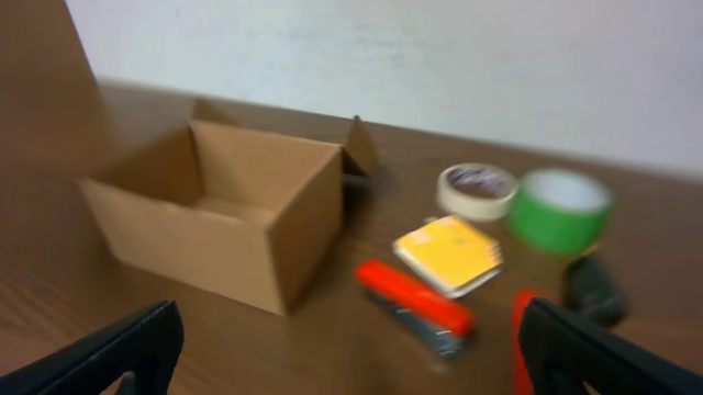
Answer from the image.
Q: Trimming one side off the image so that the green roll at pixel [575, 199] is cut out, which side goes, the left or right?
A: right
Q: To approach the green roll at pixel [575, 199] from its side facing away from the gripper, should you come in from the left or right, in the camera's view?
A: right
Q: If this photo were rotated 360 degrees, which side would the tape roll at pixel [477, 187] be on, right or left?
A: right
